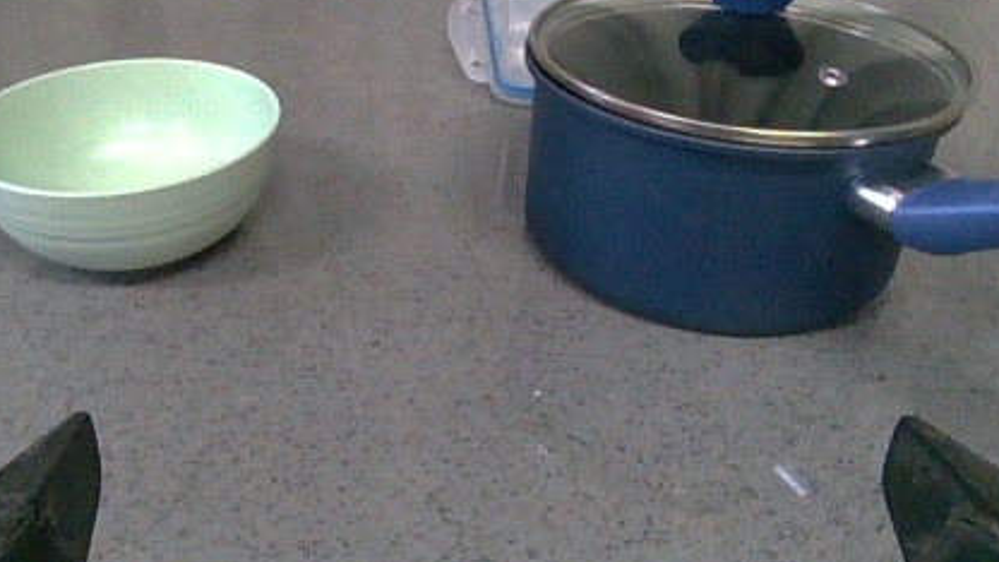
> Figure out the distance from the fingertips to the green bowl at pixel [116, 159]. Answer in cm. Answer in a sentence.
The distance from the fingertips to the green bowl is 39.2 cm.
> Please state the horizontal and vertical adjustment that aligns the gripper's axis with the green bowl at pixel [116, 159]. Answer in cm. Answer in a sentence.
Aligning the claw with the green bowl at pixel [116, 159] in the tool frame takes 14.4 cm left and 13.4 cm down.
